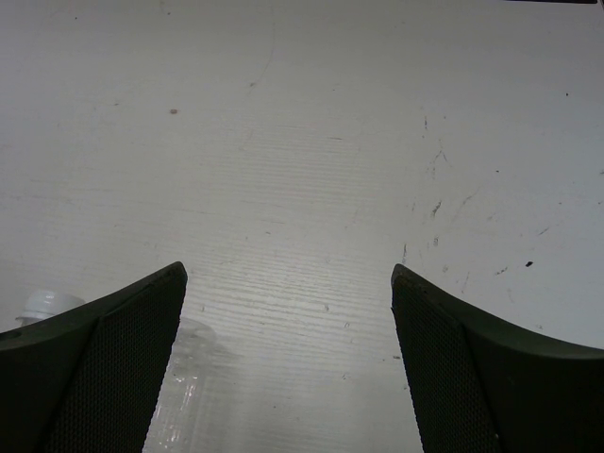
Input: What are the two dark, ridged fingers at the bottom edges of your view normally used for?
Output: They are used for gripping and holding objects.
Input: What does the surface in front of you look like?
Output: It is a flat, whitish surface with dark scuffs and scratches.
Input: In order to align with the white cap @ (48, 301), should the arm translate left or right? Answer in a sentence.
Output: Pretty sure it's left.
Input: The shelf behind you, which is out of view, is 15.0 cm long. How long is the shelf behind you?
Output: 15.0 cm
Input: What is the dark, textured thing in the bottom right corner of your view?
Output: It is one of my gripper's fingers.
